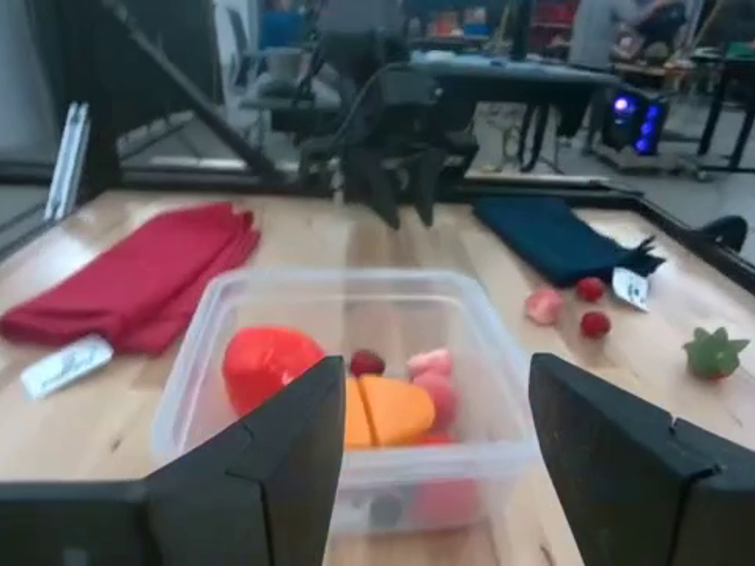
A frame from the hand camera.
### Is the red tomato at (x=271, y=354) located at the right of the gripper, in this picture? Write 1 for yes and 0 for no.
0

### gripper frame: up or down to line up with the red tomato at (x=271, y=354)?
It's down.

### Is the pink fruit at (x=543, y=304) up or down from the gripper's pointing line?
It's down in the gripper's frame.

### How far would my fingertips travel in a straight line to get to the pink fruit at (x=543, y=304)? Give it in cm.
My estimate: 33.4 cm.

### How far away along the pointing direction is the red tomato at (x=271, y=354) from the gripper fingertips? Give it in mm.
146 mm from the fingertips.

